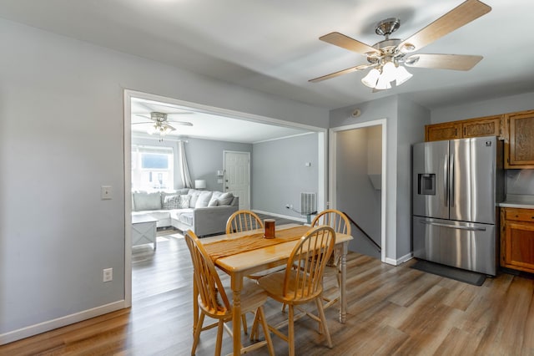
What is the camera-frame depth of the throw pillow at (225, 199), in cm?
541.8
